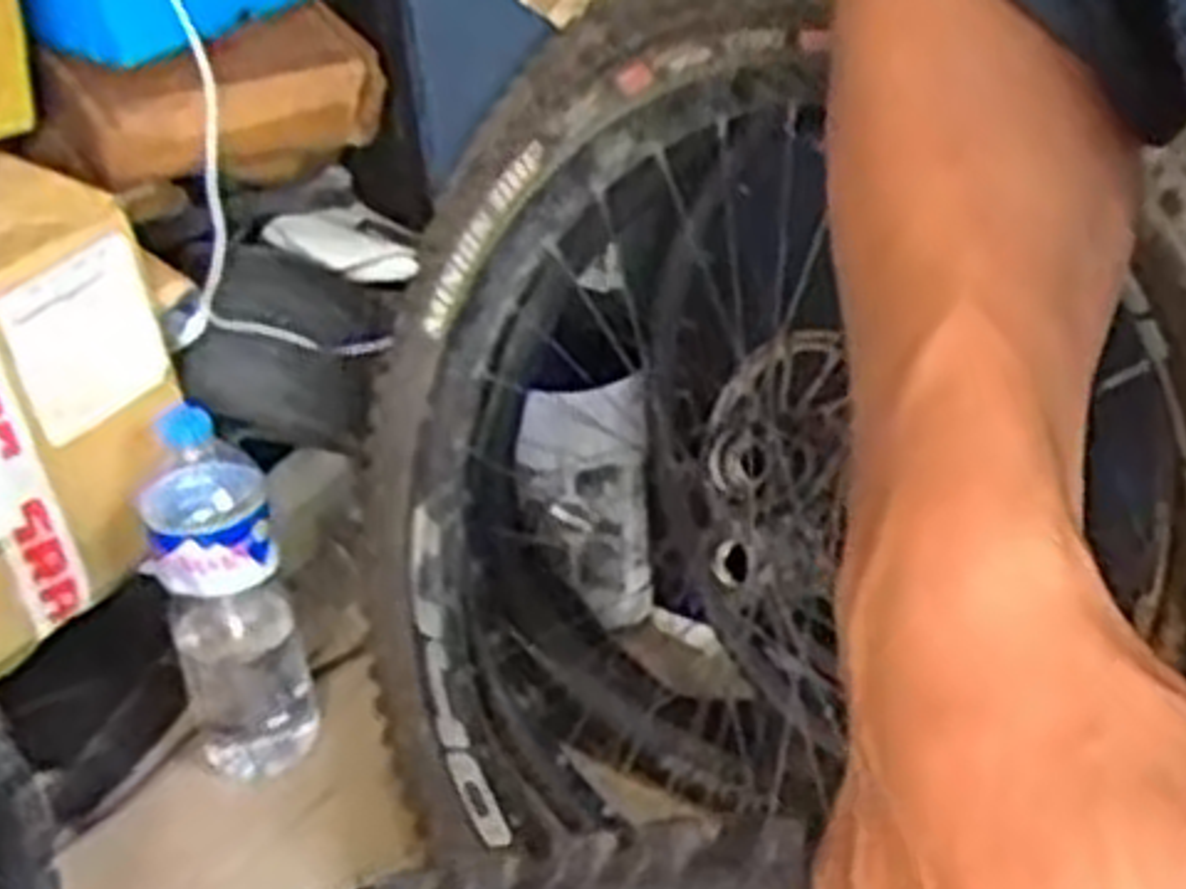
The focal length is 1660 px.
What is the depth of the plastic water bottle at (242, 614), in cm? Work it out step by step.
Endpoints: (179, 403), (268, 777)
Actual size ≈ 29.1 cm
Apparent size = √((268 - 179)² + (777 - 403)²) = 384 px
Depth = focal length · actual size / apparent size = 1660 · 29.1 / 384 = 125.8 cm
